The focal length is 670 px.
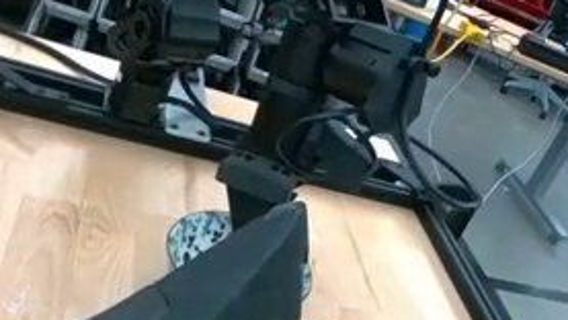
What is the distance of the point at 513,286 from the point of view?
252.3 cm

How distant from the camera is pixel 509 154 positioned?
3731mm

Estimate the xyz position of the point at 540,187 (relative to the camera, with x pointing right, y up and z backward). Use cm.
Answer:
(131.4, -14.7, -323.1)

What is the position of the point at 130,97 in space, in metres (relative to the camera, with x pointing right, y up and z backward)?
(-0.158, 0.067, -0.729)

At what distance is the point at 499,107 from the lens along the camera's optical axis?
442.0cm

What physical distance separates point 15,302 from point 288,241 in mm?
464

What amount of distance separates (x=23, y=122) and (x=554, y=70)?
2.30 meters

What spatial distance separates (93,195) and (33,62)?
0.24 m

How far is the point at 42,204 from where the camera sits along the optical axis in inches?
23.88

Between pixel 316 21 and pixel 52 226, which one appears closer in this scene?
pixel 316 21

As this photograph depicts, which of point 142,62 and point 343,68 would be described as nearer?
point 343,68

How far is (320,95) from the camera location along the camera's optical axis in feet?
1.68

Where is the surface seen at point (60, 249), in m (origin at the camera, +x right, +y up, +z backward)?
(-0.175, -0.070, -0.569)

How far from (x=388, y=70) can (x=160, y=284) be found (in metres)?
0.42

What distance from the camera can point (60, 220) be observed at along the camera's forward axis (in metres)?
0.60

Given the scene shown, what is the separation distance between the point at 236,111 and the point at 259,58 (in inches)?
67.28

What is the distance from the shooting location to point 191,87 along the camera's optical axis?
807mm

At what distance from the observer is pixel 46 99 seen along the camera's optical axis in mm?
715

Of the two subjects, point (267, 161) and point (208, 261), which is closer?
point (208, 261)

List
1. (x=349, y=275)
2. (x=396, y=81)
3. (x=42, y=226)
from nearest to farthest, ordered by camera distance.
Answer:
(x=396, y=81) < (x=42, y=226) < (x=349, y=275)

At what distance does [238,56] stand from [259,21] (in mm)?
167

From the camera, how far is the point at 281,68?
1.695 ft

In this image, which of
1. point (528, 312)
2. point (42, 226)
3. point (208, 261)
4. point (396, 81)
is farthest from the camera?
point (528, 312)
